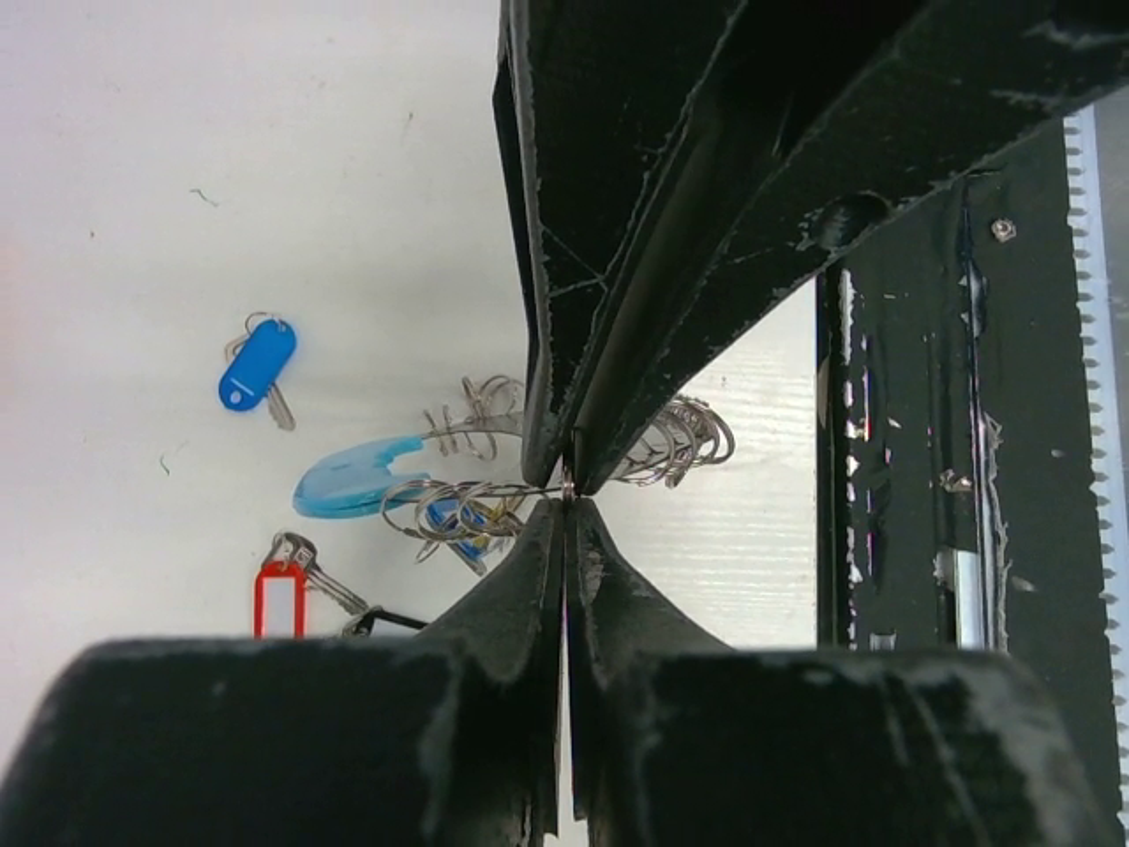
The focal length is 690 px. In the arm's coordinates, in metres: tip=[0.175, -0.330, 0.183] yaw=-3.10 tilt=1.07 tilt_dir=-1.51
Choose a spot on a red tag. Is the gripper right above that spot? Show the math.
Red tag: at (279, 583)
Where the gripper would land: (585, 535)
Offset right in the picture ≈ -0.138 m
Offset up in the picture ≈ -0.020 m
Picture right, in the arm's axes = (cos(yaw), sin(yaw)) = (cos(-3.10), sin(-3.10)) = (-0.999, -0.042)
Picture up, in the arm's axes = (-sin(yaw), cos(yaw)) = (0.042, -0.999)
Move = offset right · picture right + offset up · picture up = -0.138 · (-0.999, -0.042) + (-0.020) · (0.042, -0.999) = (0.137, 0.026) m
New position = tip + move = (0.175, -0.330) + (0.137, 0.026) = (0.312, -0.304) m
Distance to move = √(0.137² + 0.026²) = 0.139 m
Lined up (within 0.02 m)? 0.139 ≥ 0.02, so no
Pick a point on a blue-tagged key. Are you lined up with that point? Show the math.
Blue-tagged key: at (265, 353)
Where the gripper would land: (585, 535)
Offset right in the picture ≈ -0.150 m
Offset up in the picture ≈ 0.085 m
Picture right, in the arm's axes = (cos(yaw), sin(yaw)) = (cos(-3.10), sin(-3.10)) = (-0.999, -0.042)
Picture up, in the arm's axes = (-sin(yaw), cos(yaw)) = (0.042, -0.999)
Move = offset right · picture right + offset up · picture up = -0.150 · (-0.999, -0.042) + 0.085 · (0.042, -0.999) = (0.153, -0.079) m
New position = tip + move = (0.175, -0.330) + (0.153, -0.079) = (0.328, -0.409) m
Distance to move = √(0.153² + (-0.079)²) = 0.172 m
Lined up (within 0.02 m)? 0.172 ≥ 0.02, so no
